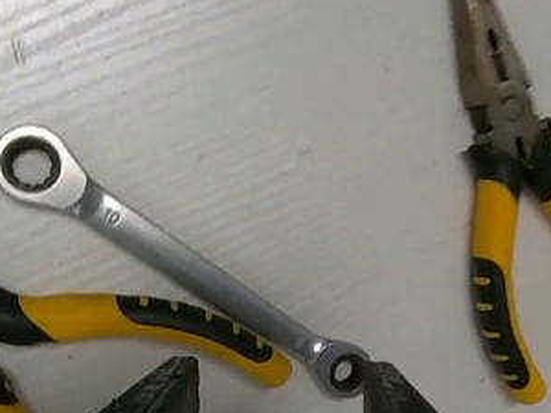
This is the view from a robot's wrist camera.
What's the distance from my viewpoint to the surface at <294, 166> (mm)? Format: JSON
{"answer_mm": 238}
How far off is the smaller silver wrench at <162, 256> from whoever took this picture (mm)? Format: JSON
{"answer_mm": 225}
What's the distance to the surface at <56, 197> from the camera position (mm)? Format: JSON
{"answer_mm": 213}
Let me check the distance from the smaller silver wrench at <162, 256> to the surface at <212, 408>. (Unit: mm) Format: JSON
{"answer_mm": 53}
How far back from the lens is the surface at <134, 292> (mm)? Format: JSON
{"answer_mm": 224}
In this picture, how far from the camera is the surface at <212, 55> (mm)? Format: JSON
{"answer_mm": 229}
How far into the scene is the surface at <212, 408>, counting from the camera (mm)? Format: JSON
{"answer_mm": 232}
